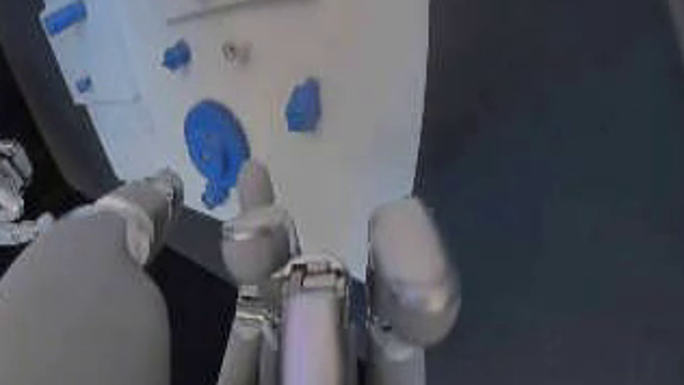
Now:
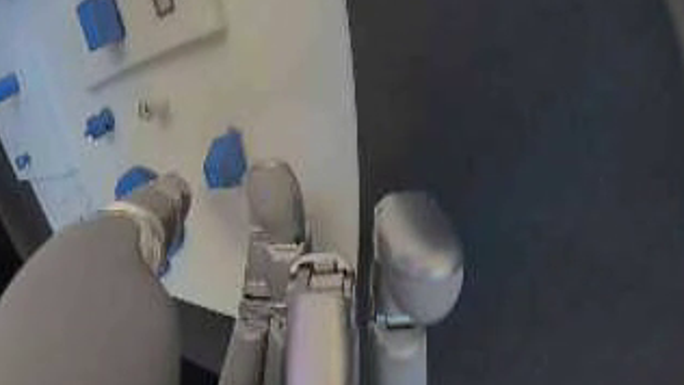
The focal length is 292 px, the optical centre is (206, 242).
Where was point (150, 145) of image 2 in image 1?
[227, 83]
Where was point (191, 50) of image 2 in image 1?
[280, 2]
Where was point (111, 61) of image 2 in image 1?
[197, 0]
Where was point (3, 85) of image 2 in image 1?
[68, 11]
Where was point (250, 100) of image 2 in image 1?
[332, 57]
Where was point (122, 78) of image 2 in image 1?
[206, 17]
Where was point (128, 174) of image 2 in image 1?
[200, 106]
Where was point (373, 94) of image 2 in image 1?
[443, 75]
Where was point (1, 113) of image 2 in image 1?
[64, 38]
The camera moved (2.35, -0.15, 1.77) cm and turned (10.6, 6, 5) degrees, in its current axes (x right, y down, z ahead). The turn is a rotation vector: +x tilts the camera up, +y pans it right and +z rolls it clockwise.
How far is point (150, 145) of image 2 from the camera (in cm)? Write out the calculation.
Same point in image 1: (227, 83)
Lens distortion: too large to triangulate
Estimated depth ~ 18.1 cm
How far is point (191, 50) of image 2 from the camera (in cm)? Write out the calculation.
Same point in image 1: (280, 2)
Lens distortion: too large to triangulate
Estimated depth ~ 13.1 cm
